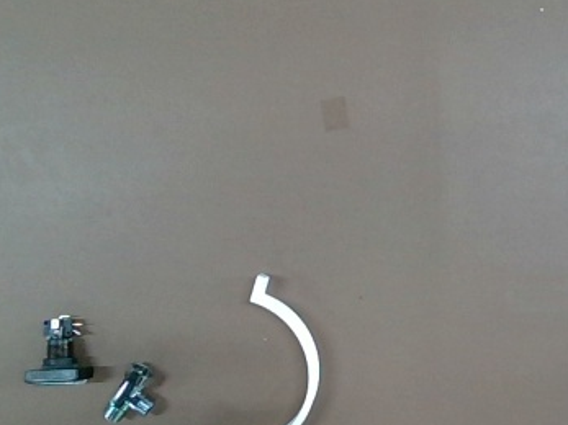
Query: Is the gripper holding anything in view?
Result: no, nothing held in view
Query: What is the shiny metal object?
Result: a metal pipe fitting or valve
Query: What distance separates point (41, 417) from the camera? Use centimetres. Round it. Answer in JSON.
Result: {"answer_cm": 65}
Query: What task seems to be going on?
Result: unclear, perhaps picking up parts
Query: Roughly how far is point (482, 136) from point (287, 123) in the actual scene? Use centimetres. Round it. Answer in JSON.
Result: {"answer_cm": 18}
Query: What distance is the white curved strip at (313, 371) from the camera at? Use centimetres. Round it. Answer in JSON.
Result: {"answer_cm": 59}
Query: Estimate the camera's range to point (287, 123). Use centimetres. Round it. Answer in JSON.
Result: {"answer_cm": 61}
